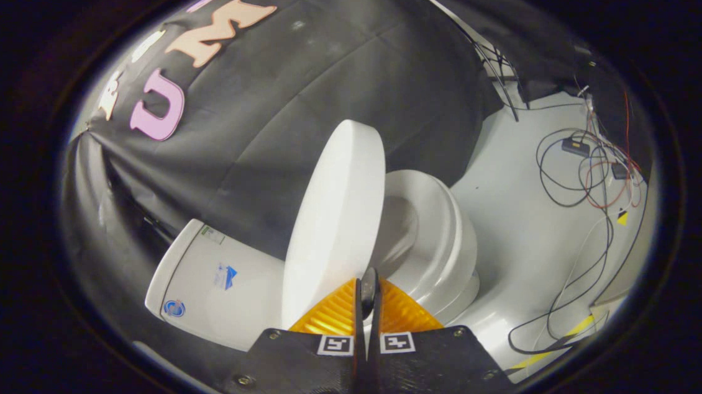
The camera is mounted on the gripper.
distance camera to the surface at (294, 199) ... 28.0 in
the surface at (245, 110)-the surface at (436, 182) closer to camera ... the surface at (436, 182)
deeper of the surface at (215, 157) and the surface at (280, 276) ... the surface at (215, 157)
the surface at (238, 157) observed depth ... 23.2 in
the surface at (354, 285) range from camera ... 4.8 in
